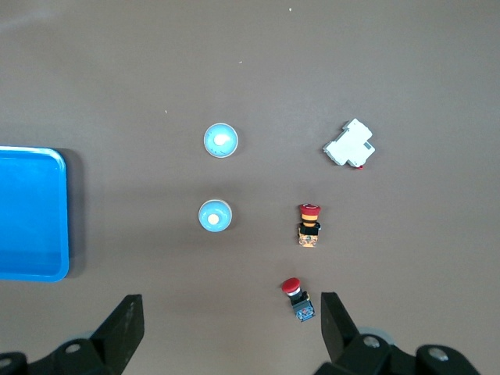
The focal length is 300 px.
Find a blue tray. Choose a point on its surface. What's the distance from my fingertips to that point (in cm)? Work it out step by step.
Where the fingertips would meet: pixel (231, 298), depth ≈ 16.4 cm
Blue tray: pixel (33, 201), depth ≈ 60.2 cm
Ahead = object depth − fingertip depth = 60.2 − 16.4 = 43.8 cm
Right of the fingertips ≈ -42.7 cm
Down from the fingertips ≈ -3.5 cm
Straight-line distance = √(ahead² + right² + down²) = √(43.8² + (-42.7)² + (-3.5)²) = 61.3 cm
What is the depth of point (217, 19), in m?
0.549
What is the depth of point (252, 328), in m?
0.621
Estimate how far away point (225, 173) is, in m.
0.584
